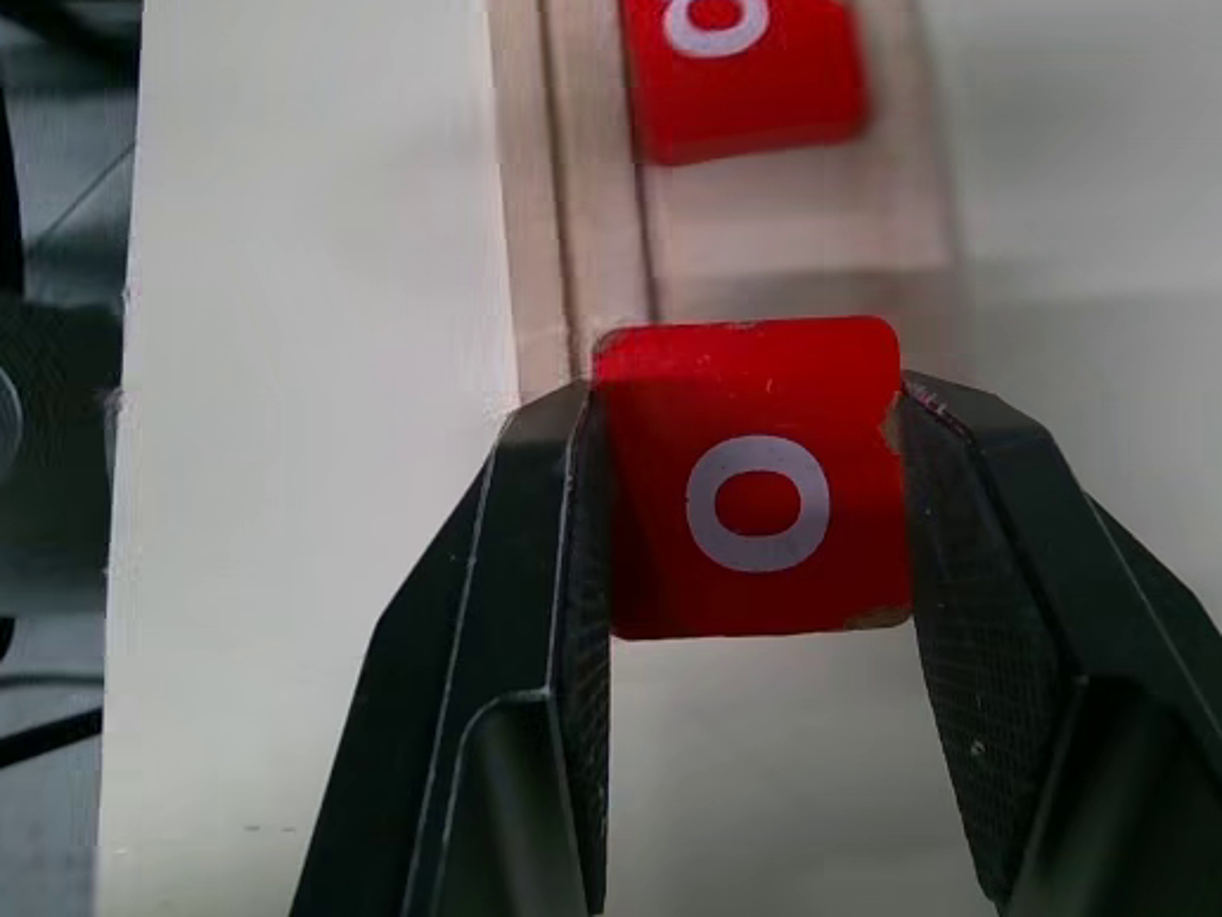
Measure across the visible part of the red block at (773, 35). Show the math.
Physical size ≈ 3.1 cm
Opposite edges: (631, 56), (851, 24)
Size in the image = √((851 - 631)² + (56 - 24)²) = 222 px
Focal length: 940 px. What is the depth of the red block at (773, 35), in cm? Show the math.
Depth = focal length · physical size / size in the image = 940 · 3.1 / 222 = 13.1 cm
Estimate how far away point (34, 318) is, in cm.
25.8
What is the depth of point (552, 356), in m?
0.131
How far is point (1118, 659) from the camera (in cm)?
6.0
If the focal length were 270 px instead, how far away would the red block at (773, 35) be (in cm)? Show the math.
Depth = focal length · physical size / size in the image = 270 · 3.1 / 222 = 3.8 cm
